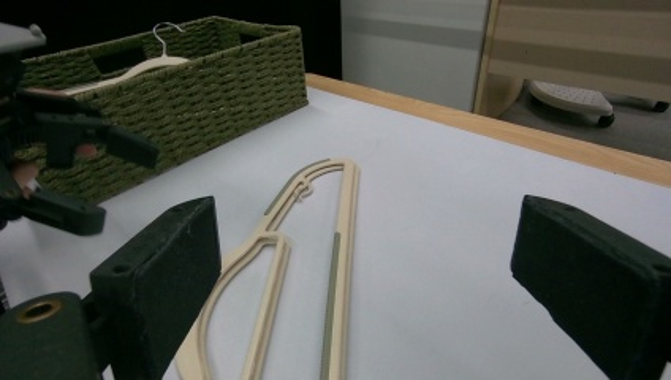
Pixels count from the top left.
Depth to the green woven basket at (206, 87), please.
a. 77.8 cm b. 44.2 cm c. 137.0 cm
b. 44.2 cm

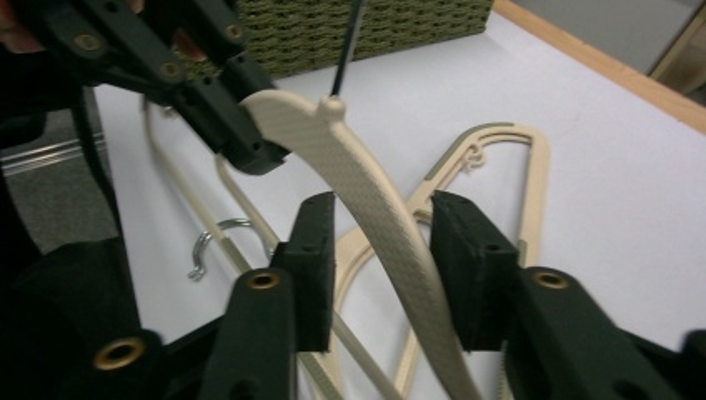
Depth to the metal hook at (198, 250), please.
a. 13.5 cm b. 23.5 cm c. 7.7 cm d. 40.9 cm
b. 23.5 cm

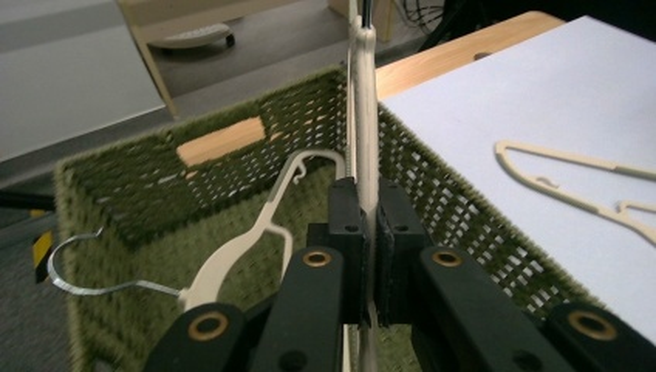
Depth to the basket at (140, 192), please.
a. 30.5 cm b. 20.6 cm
a. 30.5 cm

